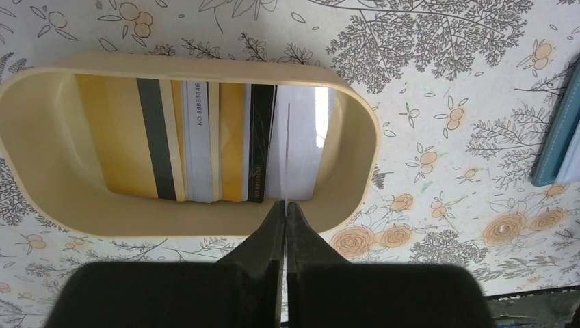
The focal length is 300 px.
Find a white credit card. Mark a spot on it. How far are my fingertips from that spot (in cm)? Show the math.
Where the fingertips would meet: pixel (287, 204), depth: about 14.9 cm
White credit card: pixel (310, 100), depth: about 17.5 cm
Ahead = object depth - fingertip depth = 17.5 - 14.9 = 2.6 cm
Right of the fingertips: about 1.4 cm
Down from the fingertips: about -5.8 cm
Distance = sqrt(ahead^2 + right^2 + down^2) = sqrt(2.6^2 + 1.4^2 + (-5.8)^2) = 6.5 cm
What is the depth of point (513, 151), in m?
0.225
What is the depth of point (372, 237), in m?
0.261
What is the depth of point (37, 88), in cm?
14.9
